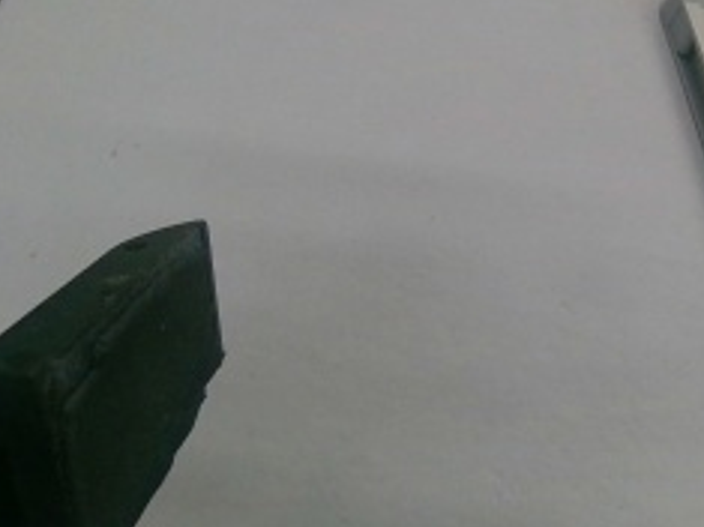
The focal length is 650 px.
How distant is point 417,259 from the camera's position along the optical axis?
6.50 inches

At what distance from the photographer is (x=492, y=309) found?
0.522 feet

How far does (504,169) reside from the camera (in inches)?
7.28

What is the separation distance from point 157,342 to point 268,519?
6.4 centimetres

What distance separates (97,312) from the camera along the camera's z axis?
7.3cm

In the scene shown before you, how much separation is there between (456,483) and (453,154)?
9.3cm

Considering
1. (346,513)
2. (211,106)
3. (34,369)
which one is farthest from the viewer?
(211,106)

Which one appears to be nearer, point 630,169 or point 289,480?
point 289,480

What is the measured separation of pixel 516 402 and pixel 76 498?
4.02 inches

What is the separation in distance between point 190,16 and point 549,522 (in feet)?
0.573

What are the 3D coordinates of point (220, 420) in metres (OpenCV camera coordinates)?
(-0.026, 0.032, 0.140)

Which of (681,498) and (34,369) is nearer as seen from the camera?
(34,369)

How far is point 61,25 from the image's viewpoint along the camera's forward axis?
0.650 feet

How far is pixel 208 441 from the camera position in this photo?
0.451 feet

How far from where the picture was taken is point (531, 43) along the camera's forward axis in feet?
0.713

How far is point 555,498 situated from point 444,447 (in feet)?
0.085

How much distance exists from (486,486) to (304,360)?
0.048 meters

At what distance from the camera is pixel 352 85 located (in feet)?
0.645

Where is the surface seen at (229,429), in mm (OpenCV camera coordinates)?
(-24, 34, 139)

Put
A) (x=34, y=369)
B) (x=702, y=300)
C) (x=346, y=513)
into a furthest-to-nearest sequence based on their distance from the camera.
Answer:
(x=702, y=300)
(x=346, y=513)
(x=34, y=369)

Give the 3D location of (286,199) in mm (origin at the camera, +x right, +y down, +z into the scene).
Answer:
(-16, -17, 172)

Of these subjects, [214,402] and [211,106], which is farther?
[211,106]

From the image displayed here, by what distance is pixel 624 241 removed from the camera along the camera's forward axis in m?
0.174
